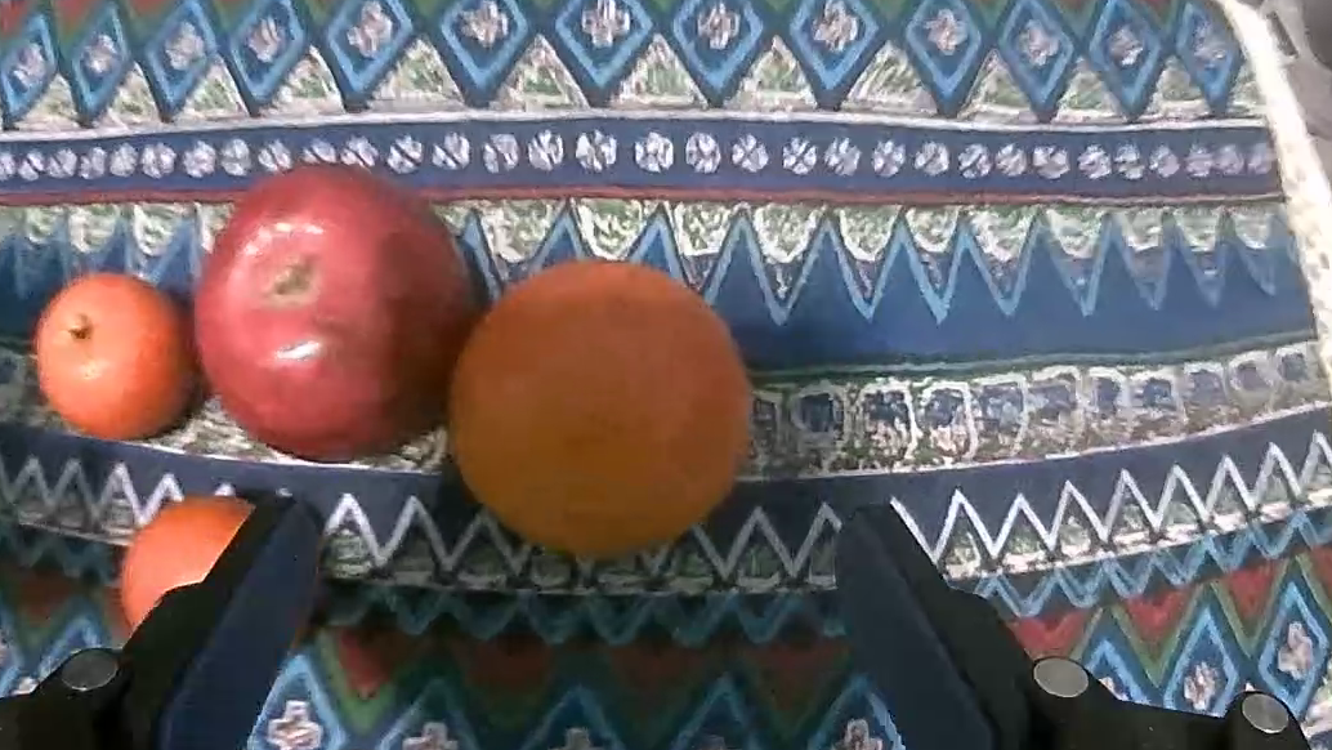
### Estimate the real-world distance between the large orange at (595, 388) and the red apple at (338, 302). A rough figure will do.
Looks like 56mm.

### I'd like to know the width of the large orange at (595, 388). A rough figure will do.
About 63mm.

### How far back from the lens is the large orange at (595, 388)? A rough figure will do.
Looks like 156mm.

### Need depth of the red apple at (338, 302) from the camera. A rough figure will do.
That's 161mm.

